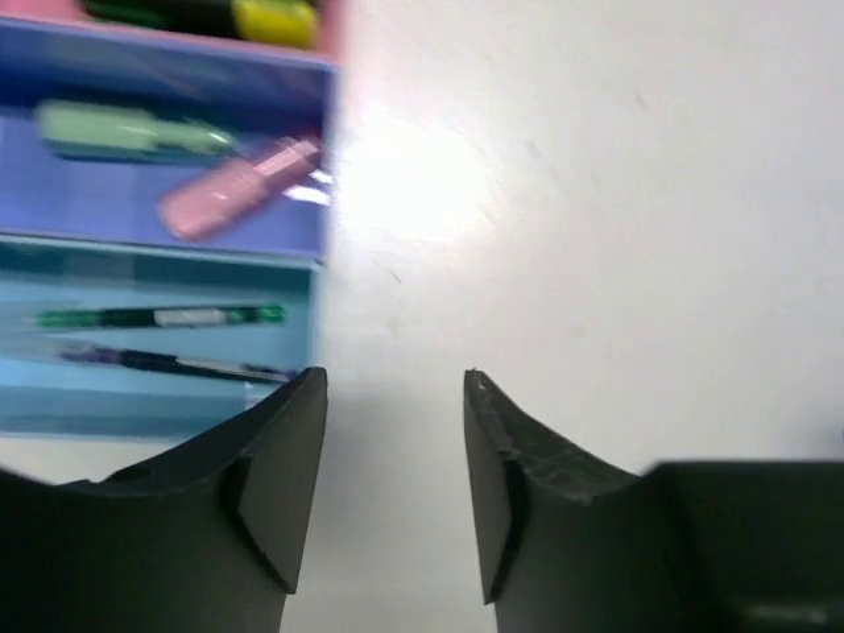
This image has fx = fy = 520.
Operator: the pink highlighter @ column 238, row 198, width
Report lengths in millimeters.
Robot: approximately 26 millimeters
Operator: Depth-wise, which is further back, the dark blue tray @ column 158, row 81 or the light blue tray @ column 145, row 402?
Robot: the light blue tray
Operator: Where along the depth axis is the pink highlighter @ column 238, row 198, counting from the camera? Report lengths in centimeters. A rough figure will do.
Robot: approximately 25 centimeters
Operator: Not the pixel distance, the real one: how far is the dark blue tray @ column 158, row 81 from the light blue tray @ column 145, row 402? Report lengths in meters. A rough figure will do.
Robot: approximately 0.15 meters
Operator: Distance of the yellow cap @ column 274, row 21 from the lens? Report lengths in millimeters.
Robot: approximately 232 millimeters
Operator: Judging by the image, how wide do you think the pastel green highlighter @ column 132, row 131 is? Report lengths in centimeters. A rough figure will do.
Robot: approximately 2 centimeters
